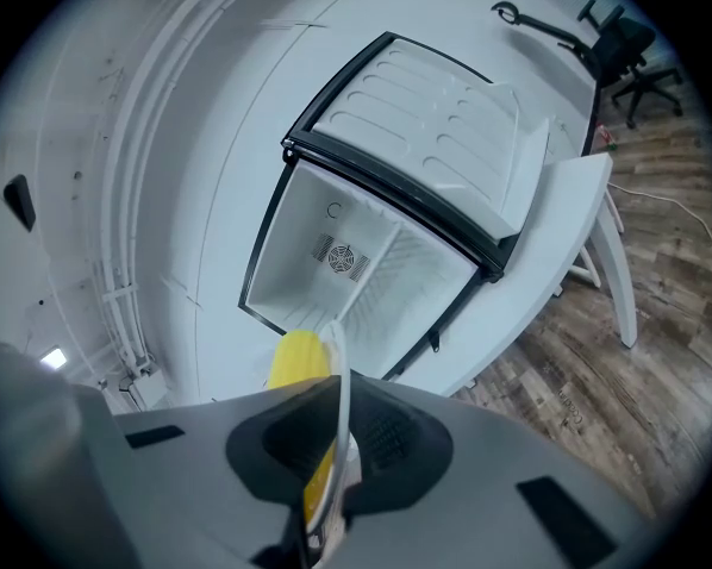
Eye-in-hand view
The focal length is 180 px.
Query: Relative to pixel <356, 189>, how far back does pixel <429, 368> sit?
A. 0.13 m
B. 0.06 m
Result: B
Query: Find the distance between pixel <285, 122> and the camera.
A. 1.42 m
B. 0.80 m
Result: B
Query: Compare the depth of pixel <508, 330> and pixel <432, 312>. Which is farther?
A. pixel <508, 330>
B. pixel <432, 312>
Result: B
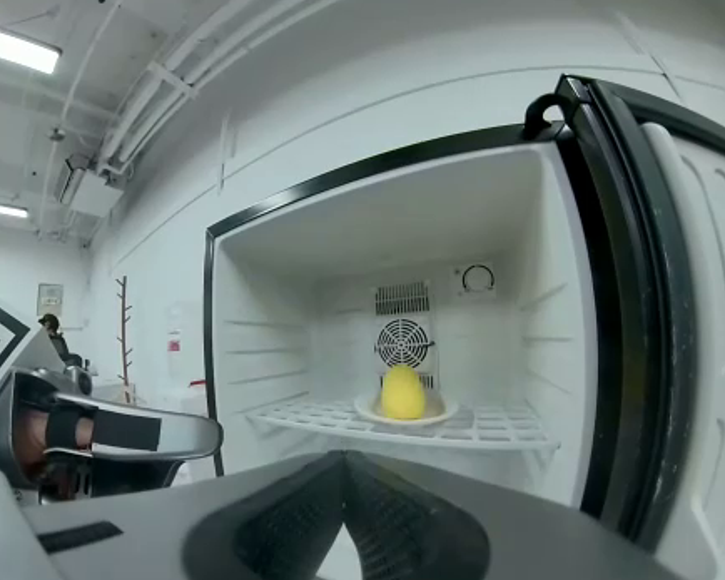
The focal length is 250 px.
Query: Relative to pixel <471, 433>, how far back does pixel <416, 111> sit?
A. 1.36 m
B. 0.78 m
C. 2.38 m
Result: B
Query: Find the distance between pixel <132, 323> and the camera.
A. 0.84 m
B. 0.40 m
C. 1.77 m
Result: C
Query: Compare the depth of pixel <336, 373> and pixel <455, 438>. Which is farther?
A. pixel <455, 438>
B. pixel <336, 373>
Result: B
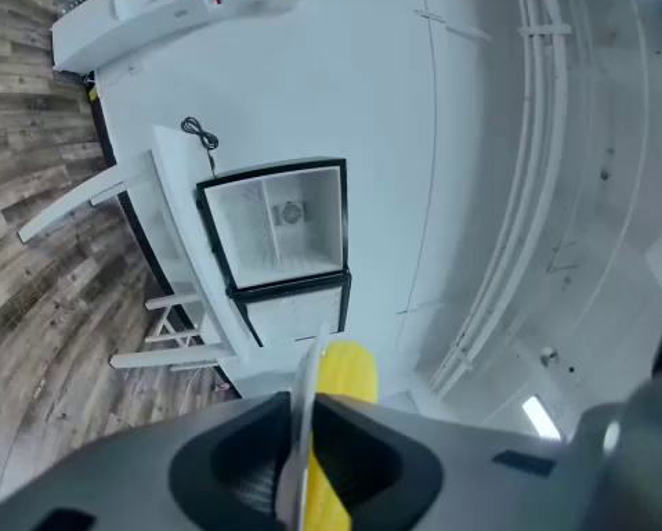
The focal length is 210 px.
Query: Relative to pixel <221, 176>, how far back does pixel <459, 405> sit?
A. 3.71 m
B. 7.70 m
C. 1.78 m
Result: C
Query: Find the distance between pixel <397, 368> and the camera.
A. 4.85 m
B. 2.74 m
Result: B
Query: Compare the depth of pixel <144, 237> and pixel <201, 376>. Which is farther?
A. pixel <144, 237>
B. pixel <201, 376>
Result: B
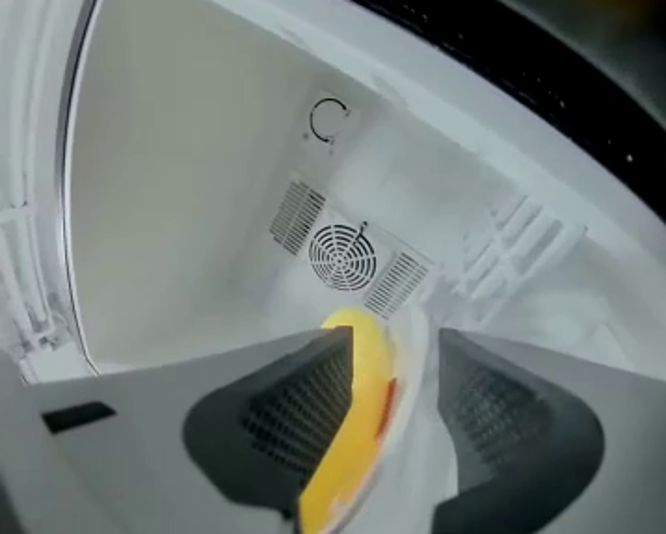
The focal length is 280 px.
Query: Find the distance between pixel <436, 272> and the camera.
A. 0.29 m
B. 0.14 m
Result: A
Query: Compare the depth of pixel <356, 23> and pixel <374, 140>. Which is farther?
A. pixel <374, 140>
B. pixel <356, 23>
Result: A
